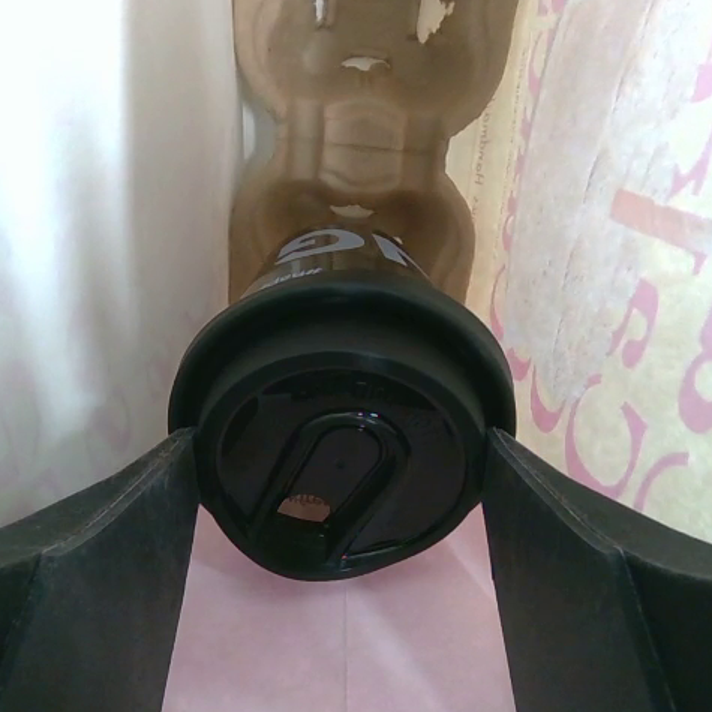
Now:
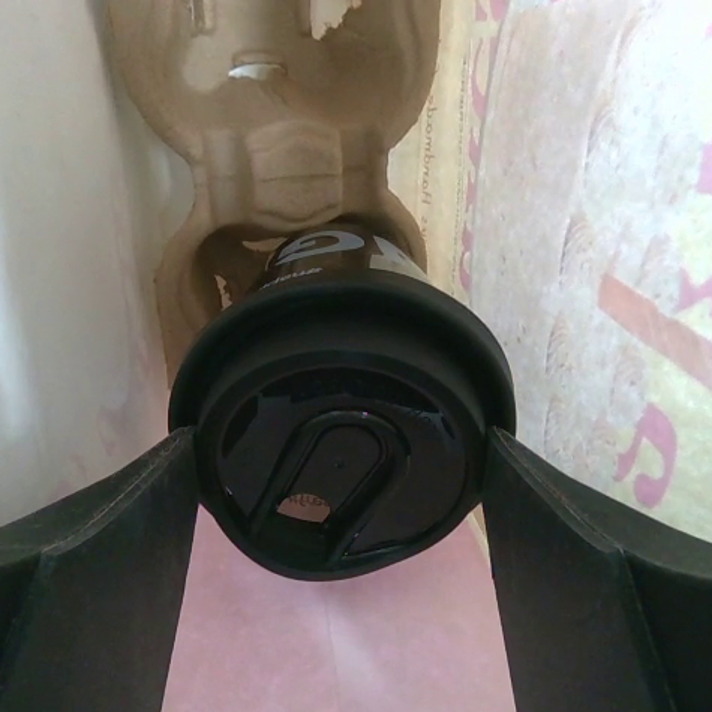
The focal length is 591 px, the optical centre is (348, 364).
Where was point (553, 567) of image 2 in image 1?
on the gripper
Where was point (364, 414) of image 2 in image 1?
moved
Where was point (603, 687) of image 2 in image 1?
on the gripper
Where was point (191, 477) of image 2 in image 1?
on the gripper
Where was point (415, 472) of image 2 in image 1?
moved
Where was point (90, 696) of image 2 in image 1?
on the gripper
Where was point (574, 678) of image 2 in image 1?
on the gripper
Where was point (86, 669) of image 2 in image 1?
on the gripper
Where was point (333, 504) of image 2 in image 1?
moved
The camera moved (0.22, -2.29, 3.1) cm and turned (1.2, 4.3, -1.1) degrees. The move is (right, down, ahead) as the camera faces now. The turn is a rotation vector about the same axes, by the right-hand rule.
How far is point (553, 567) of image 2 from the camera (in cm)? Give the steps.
In image 1: it moves with the camera, so can't triangulate
Depth ~ 9.5 cm
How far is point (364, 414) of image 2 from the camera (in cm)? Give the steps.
In image 1: it moved, so can't triangulate
Depth ~ 13.3 cm
